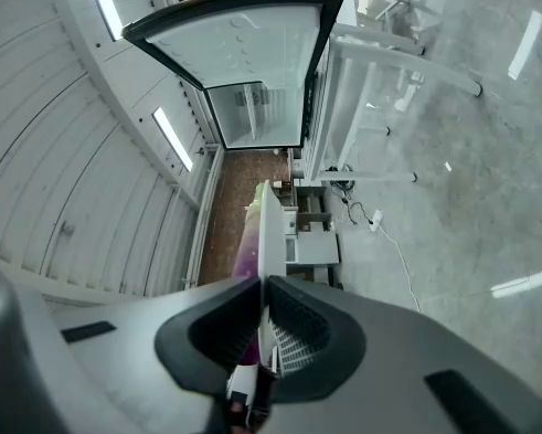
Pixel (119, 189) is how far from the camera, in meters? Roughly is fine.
1.65 meters
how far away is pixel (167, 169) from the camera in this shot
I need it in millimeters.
2352 millimeters
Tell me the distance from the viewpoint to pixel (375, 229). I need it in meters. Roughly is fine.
1.51 meters
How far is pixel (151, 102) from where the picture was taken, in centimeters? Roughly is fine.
192 centimeters
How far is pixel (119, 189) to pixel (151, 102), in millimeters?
1494 millimeters
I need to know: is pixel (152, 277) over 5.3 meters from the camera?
no
